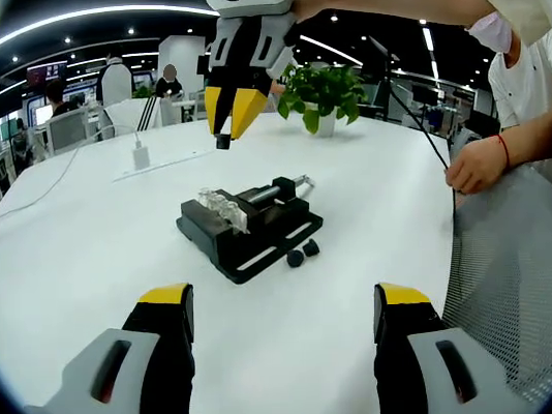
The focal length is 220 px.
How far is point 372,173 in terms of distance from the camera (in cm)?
48.1

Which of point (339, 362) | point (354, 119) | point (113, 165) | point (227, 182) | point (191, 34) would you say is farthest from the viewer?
point (191, 34)

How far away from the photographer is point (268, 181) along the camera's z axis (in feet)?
1.34

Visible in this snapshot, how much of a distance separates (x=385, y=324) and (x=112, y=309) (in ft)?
0.71

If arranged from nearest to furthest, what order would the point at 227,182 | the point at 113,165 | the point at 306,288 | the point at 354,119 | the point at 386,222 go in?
the point at 306,288 → the point at 386,222 → the point at 227,182 → the point at 113,165 → the point at 354,119

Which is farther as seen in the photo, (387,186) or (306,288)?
(387,186)

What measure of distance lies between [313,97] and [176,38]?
551.6cm

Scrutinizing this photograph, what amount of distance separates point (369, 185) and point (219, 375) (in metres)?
0.41

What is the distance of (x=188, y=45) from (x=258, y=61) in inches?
232.79

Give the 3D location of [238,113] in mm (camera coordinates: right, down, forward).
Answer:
(-33, -80, 175)

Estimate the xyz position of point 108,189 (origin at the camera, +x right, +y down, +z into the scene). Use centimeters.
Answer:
(-34.1, -2.8, 34.9)

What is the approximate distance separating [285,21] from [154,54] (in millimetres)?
6616

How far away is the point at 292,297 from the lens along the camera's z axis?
0.19 metres

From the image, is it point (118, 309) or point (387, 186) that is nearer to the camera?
point (118, 309)

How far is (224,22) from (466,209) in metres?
0.48

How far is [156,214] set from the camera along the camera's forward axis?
29.1cm

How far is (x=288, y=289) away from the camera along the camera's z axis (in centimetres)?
19.7

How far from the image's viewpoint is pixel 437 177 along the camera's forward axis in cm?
49.8

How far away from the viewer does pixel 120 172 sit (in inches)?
16.85

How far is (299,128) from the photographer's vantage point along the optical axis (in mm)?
937

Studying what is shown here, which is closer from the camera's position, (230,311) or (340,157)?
(230,311)

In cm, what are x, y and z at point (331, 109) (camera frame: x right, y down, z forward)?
(20.0, -35.2, 72.0)

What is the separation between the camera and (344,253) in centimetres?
24.3
